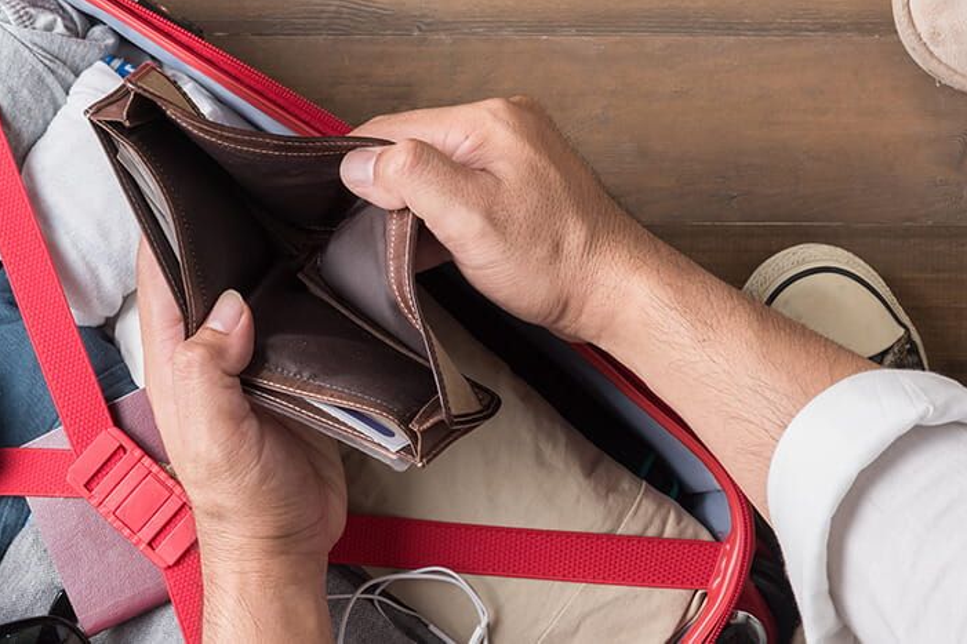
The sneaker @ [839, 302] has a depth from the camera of 762mm.
